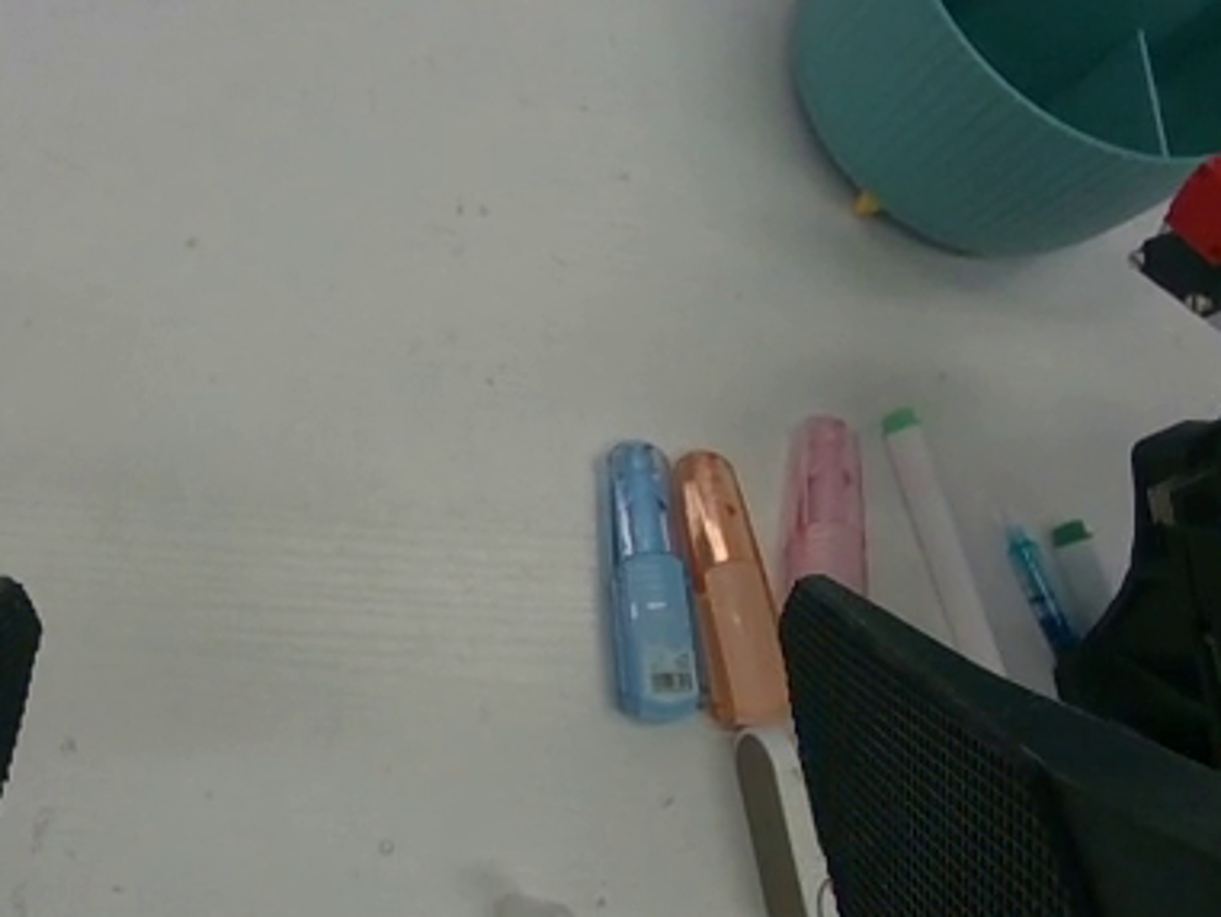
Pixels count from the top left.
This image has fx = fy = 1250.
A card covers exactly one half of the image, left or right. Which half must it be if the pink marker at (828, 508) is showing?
left
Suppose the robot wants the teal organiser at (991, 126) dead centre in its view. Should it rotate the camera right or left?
right
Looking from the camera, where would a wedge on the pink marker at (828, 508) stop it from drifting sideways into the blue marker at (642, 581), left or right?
left
